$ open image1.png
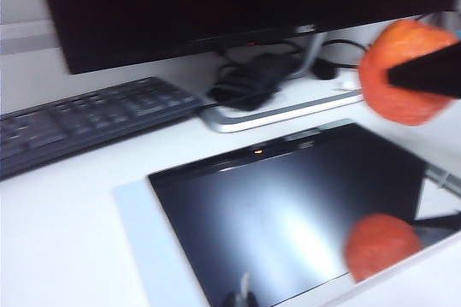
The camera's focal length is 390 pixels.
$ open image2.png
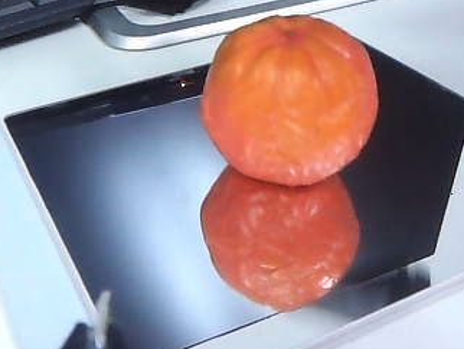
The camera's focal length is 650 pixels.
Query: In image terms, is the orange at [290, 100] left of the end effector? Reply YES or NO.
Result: NO
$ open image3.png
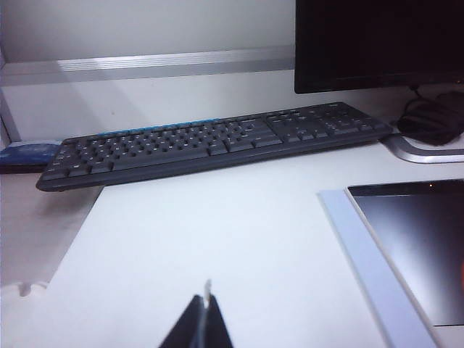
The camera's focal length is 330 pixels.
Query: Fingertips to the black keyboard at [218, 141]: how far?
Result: 338 mm
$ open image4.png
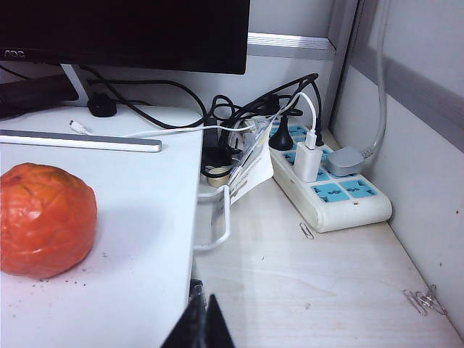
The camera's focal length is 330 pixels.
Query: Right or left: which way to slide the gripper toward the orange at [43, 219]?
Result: left
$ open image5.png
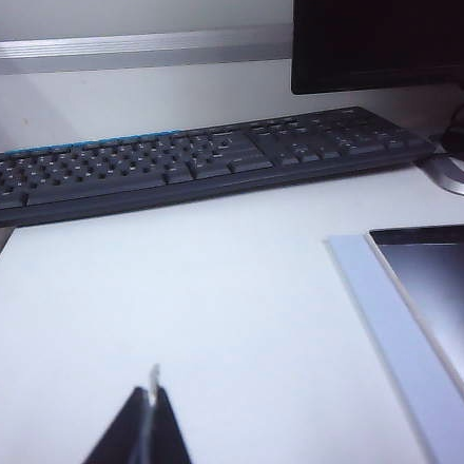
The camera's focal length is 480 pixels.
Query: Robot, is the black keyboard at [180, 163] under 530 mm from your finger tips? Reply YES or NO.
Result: YES
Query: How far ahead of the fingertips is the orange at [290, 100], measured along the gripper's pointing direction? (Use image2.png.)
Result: 162 mm
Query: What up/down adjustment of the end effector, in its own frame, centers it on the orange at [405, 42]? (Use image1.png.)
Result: 16 mm up
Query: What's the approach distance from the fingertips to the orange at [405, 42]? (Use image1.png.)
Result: 200 mm
